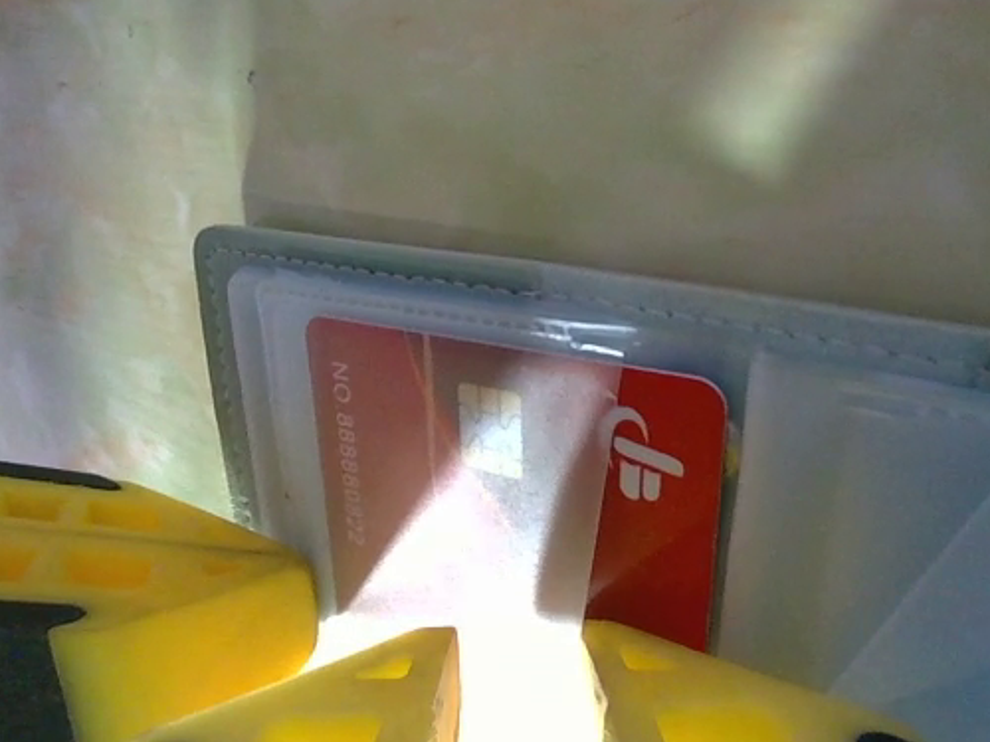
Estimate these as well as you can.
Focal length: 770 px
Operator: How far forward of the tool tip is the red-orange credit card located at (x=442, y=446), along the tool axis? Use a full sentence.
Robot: The fingertips would draw even with the red-orange credit card located at (x=442, y=446) after a forward move of 1.3 cm.
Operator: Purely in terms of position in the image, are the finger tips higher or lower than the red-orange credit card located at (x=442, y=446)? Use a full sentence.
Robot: The finger tips are lower in the image.
